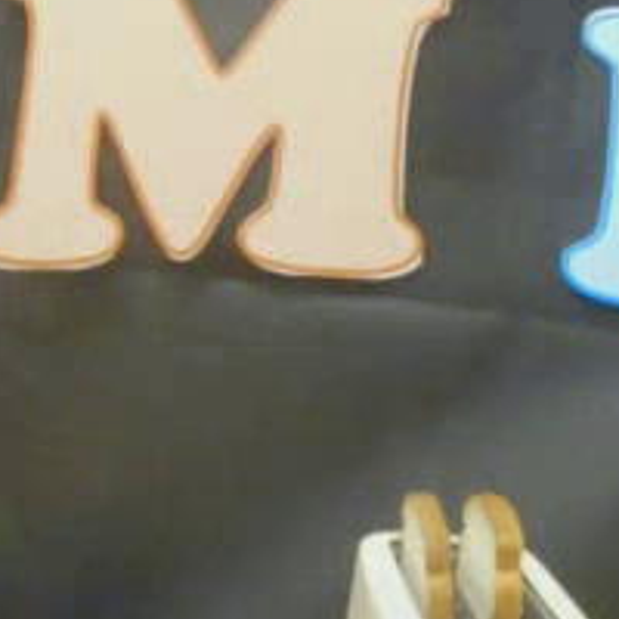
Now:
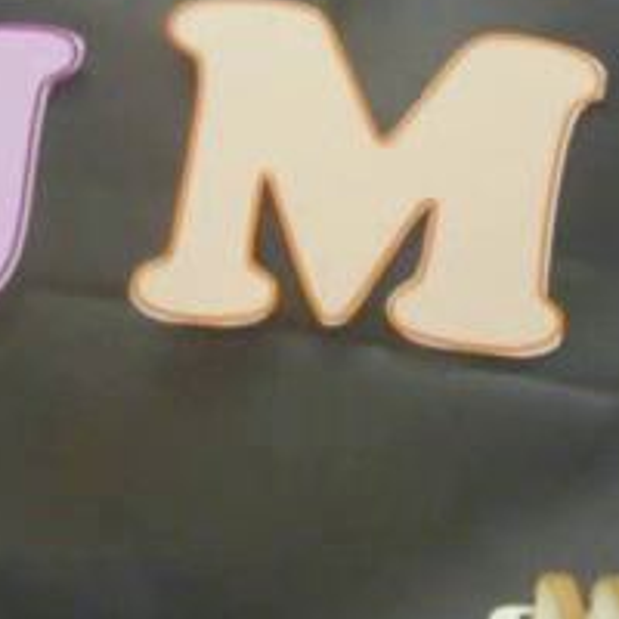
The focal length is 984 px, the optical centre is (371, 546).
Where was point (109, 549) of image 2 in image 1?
out of view
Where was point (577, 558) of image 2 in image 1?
[445, 477]
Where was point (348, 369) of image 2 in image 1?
[202, 304]
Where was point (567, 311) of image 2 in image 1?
[427, 229]
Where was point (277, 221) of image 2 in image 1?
[117, 159]
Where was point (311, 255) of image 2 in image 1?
[154, 190]
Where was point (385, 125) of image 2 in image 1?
[224, 55]
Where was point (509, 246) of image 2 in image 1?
[360, 167]
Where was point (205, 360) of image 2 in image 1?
[55, 307]
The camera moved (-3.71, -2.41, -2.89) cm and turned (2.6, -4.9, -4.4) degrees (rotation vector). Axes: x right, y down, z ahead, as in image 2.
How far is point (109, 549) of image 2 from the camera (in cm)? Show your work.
Same point in image 1: out of view, so can't triangulate
Estimated depth ≈ 83.0 cm
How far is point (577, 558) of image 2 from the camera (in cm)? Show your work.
Same point in image 1: (445, 477)
Lens distortion: too large to triangulate
Estimated depth ≈ 85.5 cm
